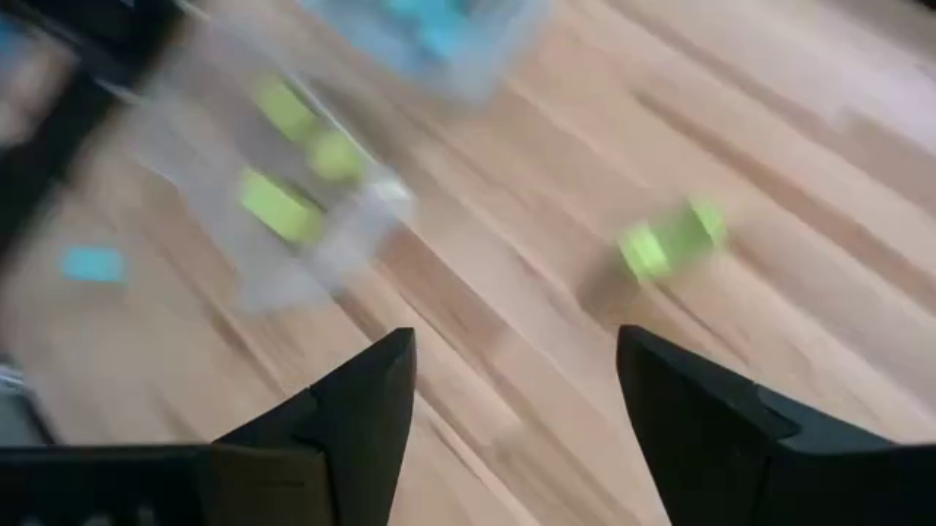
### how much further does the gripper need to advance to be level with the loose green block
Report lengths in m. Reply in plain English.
Roughly 0.203 m.

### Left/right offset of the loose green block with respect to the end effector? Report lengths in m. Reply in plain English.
0.117 m right or so.

